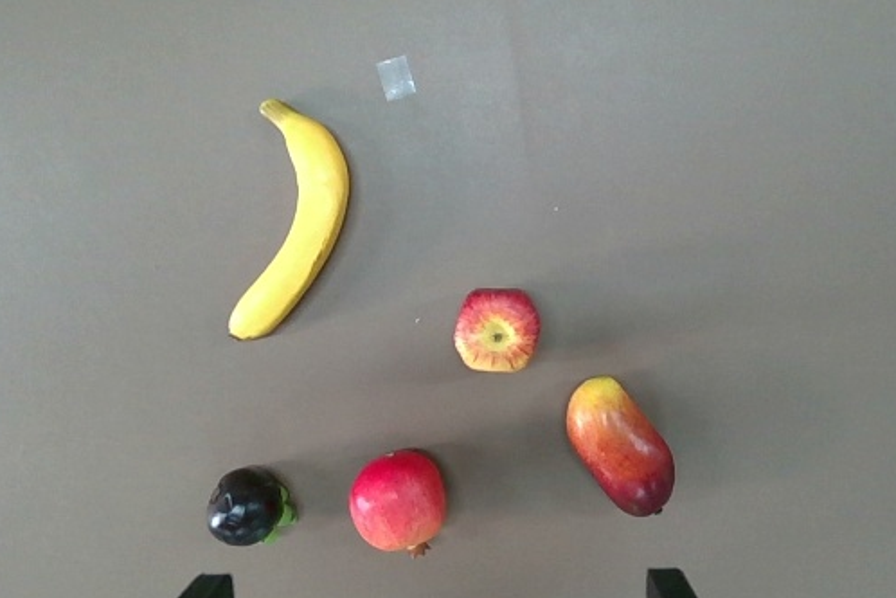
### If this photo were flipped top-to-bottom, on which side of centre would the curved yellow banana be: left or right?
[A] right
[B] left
B

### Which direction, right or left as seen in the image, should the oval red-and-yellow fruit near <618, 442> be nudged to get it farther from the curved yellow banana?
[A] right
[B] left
A

